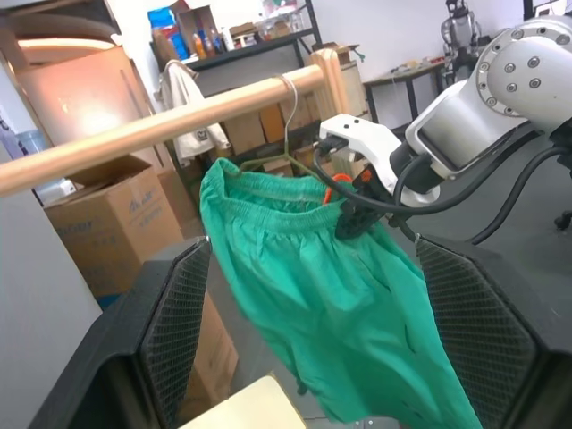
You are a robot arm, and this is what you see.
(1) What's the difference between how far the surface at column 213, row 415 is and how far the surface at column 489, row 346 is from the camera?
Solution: 12.3 inches
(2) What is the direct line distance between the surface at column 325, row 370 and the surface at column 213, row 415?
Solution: 5.9 inches
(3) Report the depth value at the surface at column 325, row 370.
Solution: 17.9 inches
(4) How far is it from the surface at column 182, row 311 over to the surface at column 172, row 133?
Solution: 15.9 inches
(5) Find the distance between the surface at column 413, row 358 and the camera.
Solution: 14.9 inches
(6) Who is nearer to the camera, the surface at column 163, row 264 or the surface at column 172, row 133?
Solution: the surface at column 163, row 264
